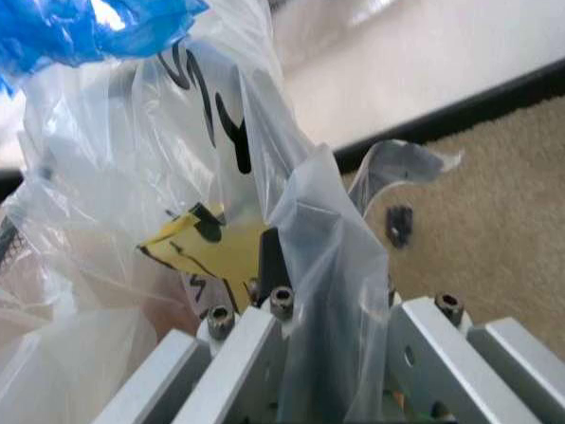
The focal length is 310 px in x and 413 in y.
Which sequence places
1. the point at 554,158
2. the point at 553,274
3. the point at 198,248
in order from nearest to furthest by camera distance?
1. the point at 198,248
2. the point at 553,274
3. the point at 554,158

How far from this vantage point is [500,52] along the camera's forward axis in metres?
0.43

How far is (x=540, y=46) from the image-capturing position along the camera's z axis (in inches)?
16.79

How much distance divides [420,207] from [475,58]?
17.6 centimetres

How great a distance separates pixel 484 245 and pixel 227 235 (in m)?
0.42

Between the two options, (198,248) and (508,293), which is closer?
(198,248)

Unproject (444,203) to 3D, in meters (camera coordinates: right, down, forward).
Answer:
(0.254, -0.010, 0.488)

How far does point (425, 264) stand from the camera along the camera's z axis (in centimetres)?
46.2

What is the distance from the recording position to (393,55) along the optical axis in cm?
44.1

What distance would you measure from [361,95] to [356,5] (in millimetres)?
123

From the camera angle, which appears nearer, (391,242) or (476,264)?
(476,264)

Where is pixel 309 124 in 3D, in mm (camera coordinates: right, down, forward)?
(46, -111, 527)

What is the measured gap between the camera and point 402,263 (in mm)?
479

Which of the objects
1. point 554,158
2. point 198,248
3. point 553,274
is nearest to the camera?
point 198,248

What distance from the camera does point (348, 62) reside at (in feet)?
1.48

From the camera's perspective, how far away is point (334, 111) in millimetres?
507

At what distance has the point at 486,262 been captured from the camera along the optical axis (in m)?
0.42

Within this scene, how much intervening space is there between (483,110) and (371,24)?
0.22m

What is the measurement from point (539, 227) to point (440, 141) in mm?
169

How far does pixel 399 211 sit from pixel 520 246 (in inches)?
6.41

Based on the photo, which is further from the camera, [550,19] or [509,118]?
[509,118]

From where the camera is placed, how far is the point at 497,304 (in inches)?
15.63

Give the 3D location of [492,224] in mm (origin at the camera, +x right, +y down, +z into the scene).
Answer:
(299, 13, 442)
